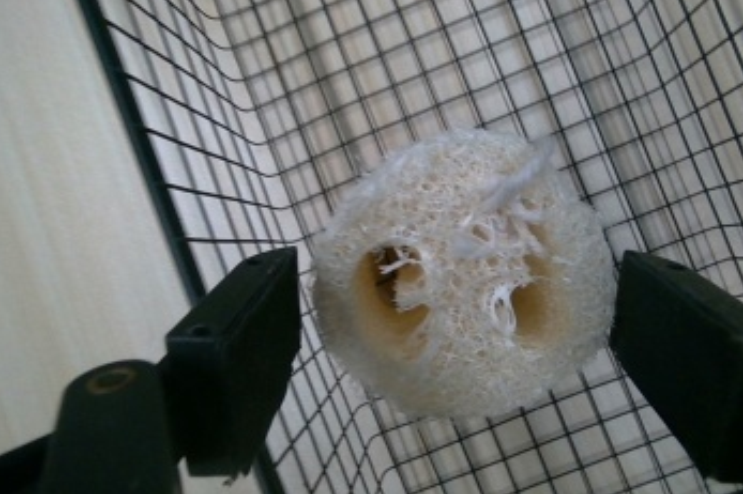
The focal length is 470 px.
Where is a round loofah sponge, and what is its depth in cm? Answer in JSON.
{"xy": [465, 287], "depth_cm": 9.5}
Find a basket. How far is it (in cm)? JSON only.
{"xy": [352, 60], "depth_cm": 17.6}
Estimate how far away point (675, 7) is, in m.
0.170
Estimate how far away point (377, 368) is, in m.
0.099
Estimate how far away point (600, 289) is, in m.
0.081
